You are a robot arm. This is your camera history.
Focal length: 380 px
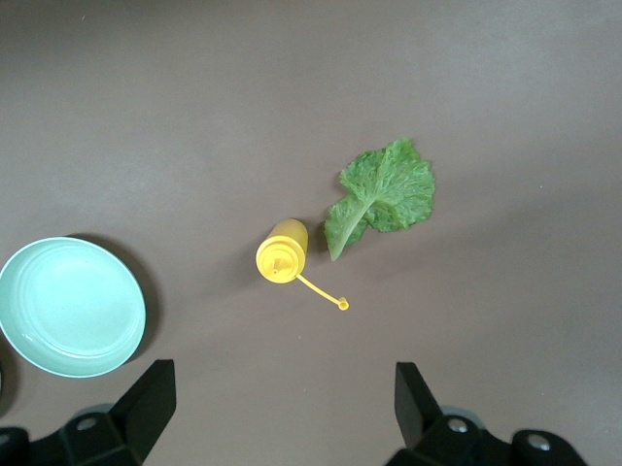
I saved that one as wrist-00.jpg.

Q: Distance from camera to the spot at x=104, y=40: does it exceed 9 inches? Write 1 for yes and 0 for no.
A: 1
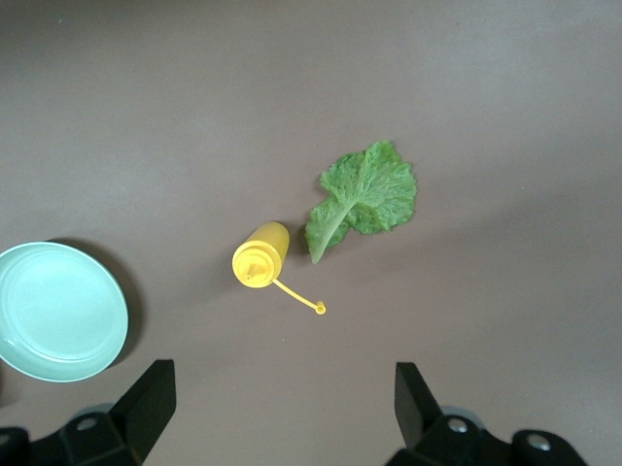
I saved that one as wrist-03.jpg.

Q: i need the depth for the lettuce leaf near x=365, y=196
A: The depth of the lettuce leaf near x=365, y=196 is 18.5 inches.
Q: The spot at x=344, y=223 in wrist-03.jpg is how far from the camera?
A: Along the camera's viewing axis, the spot at x=344, y=223 in wrist-03.jpg is 19.1 inches out.
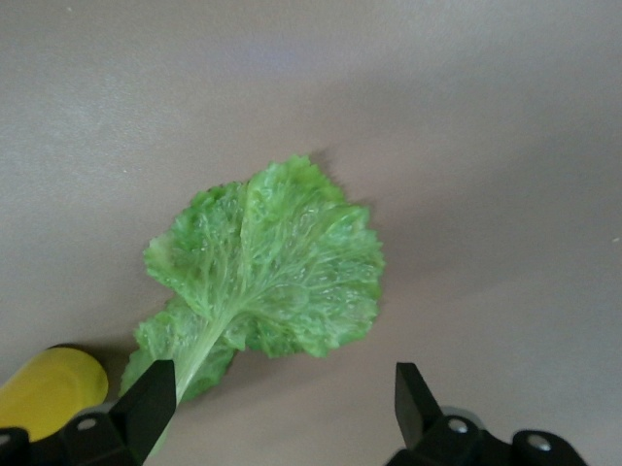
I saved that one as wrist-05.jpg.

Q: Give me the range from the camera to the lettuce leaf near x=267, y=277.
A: Judging by eye, the lettuce leaf near x=267, y=277 is 7.5 inches from the camera.
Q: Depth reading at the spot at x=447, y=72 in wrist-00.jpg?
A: The range from the camera to the spot at x=447, y=72 in wrist-00.jpg is 18.2 inches.
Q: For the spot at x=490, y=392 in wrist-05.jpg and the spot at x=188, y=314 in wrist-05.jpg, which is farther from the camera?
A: For the spot at x=490, y=392 in wrist-05.jpg versus the spot at x=188, y=314 in wrist-05.jpg, the deeper object is the spot at x=490, y=392 in wrist-05.jpg.
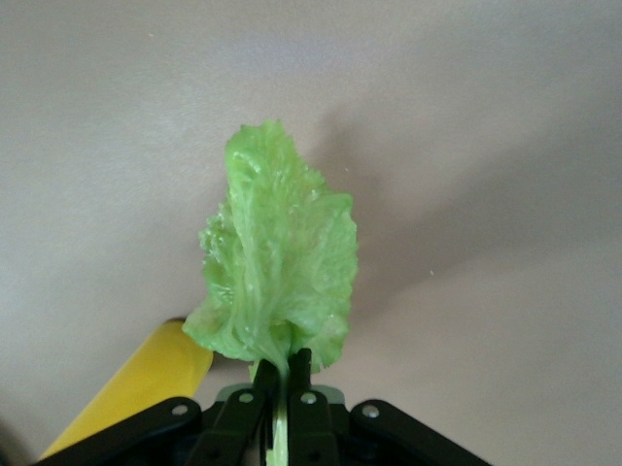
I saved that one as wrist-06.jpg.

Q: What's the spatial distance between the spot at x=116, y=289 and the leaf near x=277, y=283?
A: The leaf near x=277, y=283 lies at a distance from the spot at x=116, y=289 of about 6.7 inches.
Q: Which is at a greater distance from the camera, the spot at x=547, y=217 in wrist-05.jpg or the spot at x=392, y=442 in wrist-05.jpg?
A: Of the spot at x=547, y=217 in wrist-05.jpg and the spot at x=392, y=442 in wrist-05.jpg, the more remote from the camera is the spot at x=392, y=442 in wrist-05.jpg.
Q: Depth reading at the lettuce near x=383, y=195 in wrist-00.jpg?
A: The camera is separated from the lettuce near x=383, y=195 in wrist-00.jpg by 18.5 inches.
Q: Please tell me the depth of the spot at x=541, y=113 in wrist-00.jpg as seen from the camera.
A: The distance from the camera to the spot at x=541, y=113 in wrist-00.jpg comes out to 18.6 inches.
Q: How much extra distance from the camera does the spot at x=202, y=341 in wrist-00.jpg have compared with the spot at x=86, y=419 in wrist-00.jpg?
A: Compared with the spot at x=86, y=419 in wrist-00.jpg, the spot at x=202, y=341 in wrist-00.jpg is farther from the lens by 16.6 inches.
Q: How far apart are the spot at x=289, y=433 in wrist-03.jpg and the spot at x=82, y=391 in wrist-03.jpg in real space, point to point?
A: The estimated distance from the spot at x=82, y=391 in wrist-03.jpg to the spot at x=289, y=433 in wrist-03.jpg is 12.2 inches.
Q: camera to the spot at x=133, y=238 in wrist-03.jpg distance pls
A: The spot at x=133, y=238 in wrist-03.jpg sits 19.7 inches from the camera.
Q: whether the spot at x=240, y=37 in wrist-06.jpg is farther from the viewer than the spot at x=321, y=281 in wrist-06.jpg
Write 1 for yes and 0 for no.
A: 1
